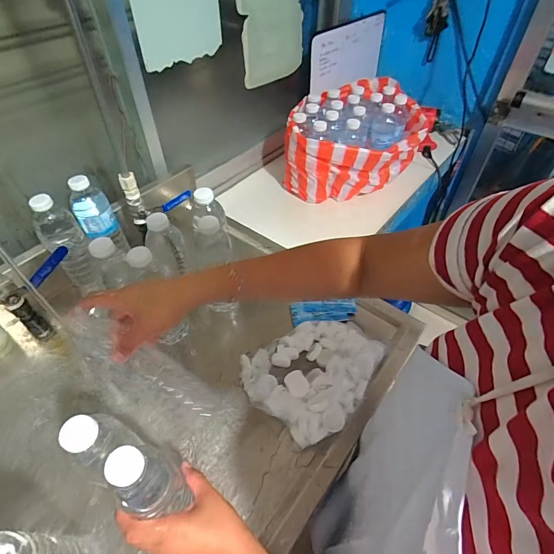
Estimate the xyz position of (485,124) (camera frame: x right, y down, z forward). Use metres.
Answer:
(0.665, -0.486, 1.103)

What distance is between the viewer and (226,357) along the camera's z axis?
59.1cm

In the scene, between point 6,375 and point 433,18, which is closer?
point 6,375

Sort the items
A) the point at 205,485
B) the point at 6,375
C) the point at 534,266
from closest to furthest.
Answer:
the point at 534,266, the point at 205,485, the point at 6,375

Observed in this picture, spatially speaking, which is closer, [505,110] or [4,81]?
[4,81]

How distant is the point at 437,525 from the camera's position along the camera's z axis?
21.2 cm

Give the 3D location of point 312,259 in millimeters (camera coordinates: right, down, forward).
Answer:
(43, -22, 429)

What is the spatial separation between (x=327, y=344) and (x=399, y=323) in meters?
0.15

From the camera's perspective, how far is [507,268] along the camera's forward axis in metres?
0.26

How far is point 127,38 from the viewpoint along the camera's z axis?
0.62m

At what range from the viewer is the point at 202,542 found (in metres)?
0.35

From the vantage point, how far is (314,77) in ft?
3.48

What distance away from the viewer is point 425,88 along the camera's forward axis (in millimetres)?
1204

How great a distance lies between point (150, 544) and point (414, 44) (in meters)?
1.42

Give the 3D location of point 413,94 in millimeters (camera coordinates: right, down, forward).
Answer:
(491, -658, 1244)

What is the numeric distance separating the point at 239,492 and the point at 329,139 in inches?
29.44

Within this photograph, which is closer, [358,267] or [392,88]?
[358,267]

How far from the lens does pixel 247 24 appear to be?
785 millimetres

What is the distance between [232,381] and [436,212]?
1146 millimetres

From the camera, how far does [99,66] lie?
2.378 feet

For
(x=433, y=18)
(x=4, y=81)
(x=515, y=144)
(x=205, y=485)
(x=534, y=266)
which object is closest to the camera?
(x=534, y=266)

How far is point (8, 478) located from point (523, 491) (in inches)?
23.52

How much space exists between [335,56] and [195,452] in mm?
1121
